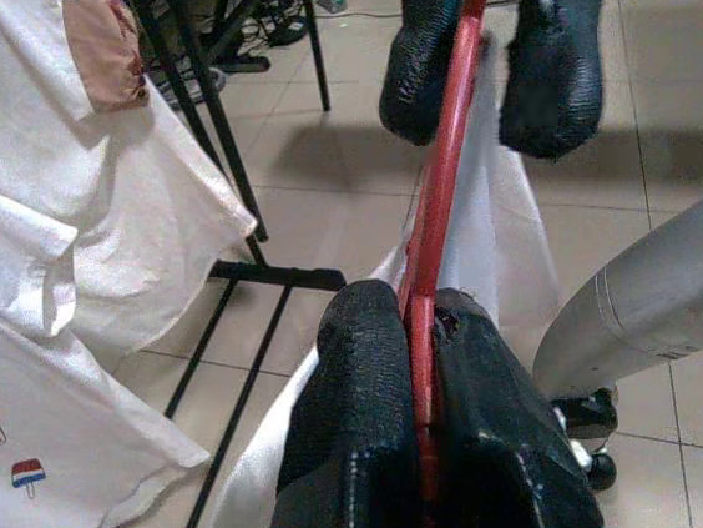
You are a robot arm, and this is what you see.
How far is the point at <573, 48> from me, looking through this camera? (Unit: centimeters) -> About 9.1 cm.
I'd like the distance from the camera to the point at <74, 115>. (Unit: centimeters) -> About 55.9 cm.
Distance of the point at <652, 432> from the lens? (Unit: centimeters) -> About 83.0 cm.
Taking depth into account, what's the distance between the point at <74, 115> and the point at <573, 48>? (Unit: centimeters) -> About 59.2 cm.
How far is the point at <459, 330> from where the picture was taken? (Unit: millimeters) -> About 74 mm.
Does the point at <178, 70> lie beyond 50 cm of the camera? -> Yes.
